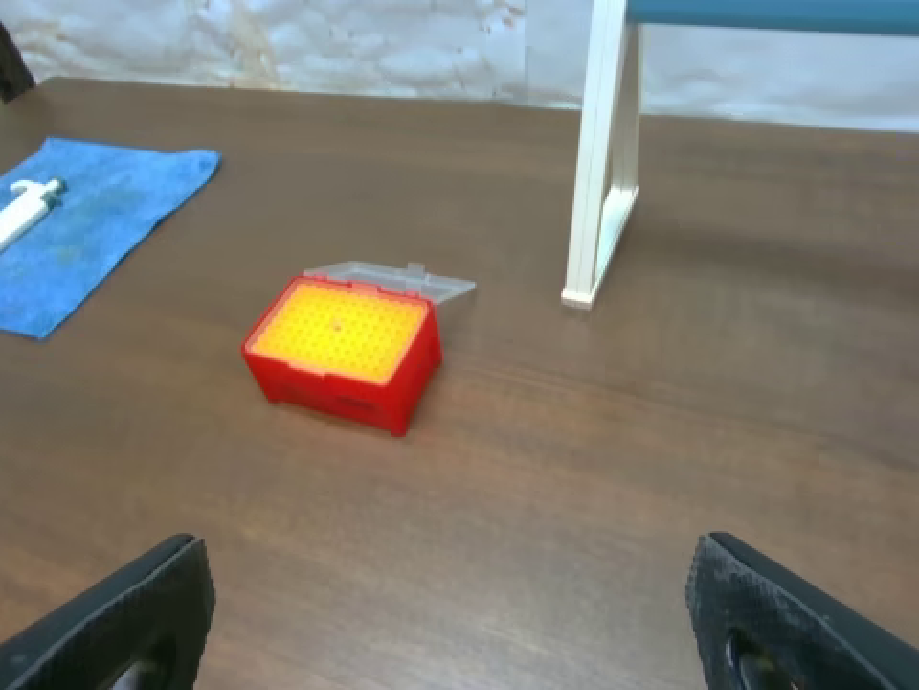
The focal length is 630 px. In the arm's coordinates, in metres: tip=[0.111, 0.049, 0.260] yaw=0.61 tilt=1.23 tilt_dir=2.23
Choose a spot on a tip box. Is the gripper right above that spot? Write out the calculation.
Tip box: pixel (341, 353)
Going straight down, the gripper lands: below the image
Offset right in the image ≈ -0.109 m
Offset up in the image ≈ 0.248 m
Image right, in the arm's axes = (cos(yaw), sin(yaw)) = (cos(0.61), sin(0.61)) = (0.820, 0.573)
Image up, in the arm's axes = (-sin(yaw), cos(yaw)) = (-0.573, 0.820)
Move = offset right × image right + offset up × image up = -0.109 × (0.820, 0.573) + 0.248 × (-0.573, 0.820) = (-0.231, 0.141) m
New position = tip + move = (0.111, 0.049) + (-0.231, 0.141) = (-0.120, 0.190) m
Distance to move = √((-0.231)² + 0.141²) = 0.271 m
Lined up (within 0.02 m)? 0.271 ≥ 0.02, so no
